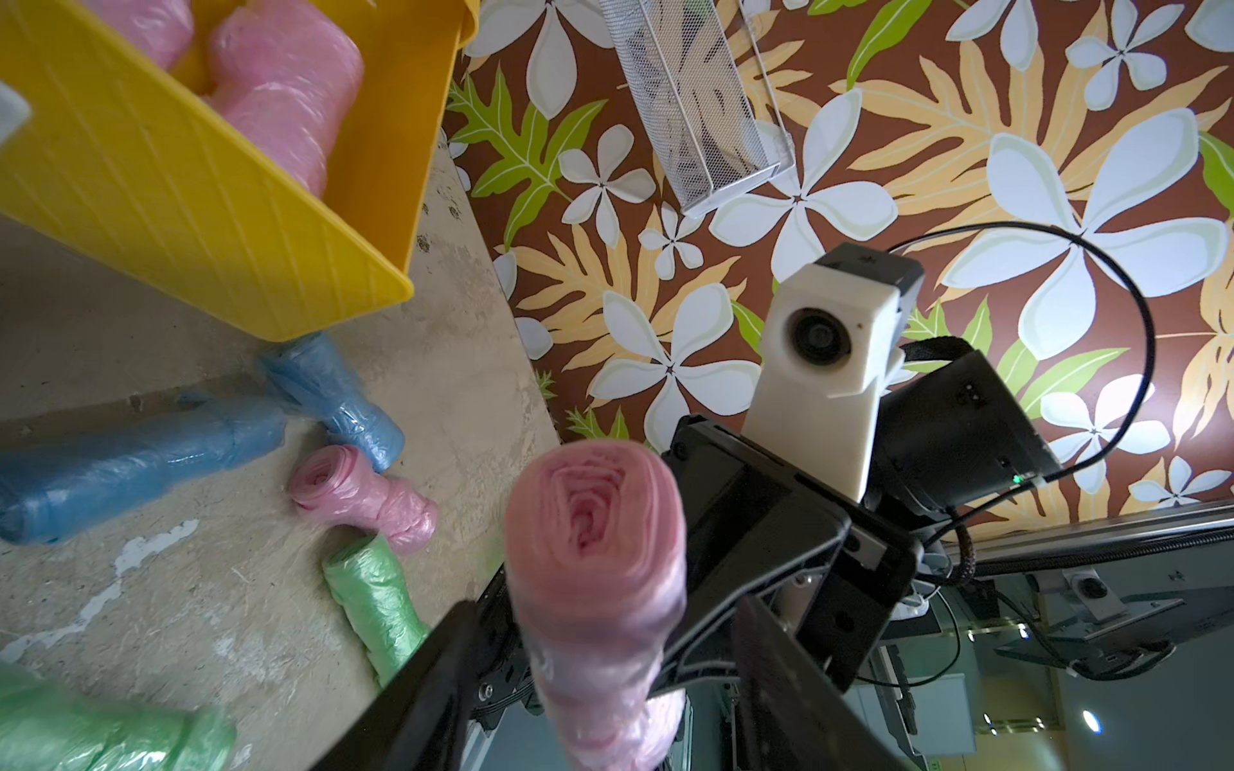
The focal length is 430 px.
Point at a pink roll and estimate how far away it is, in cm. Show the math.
Location: (336, 488)
Endpoints: (301, 463), (428, 541)
Span in the image = √((428 − 301)² + (541 − 463)²) = 149 px
True span ≈ 10.4 cm
Distance = focal length × true span ÷ span in the image = 430 × 10.4 ÷ 149 = 30.0 cm
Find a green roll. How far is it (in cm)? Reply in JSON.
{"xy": [362, 571], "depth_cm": 28.3}
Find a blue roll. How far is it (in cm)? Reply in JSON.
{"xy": [220, 429], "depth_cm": 22.6}
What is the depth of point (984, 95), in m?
0.497
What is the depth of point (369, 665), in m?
0.304
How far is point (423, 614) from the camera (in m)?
0.359
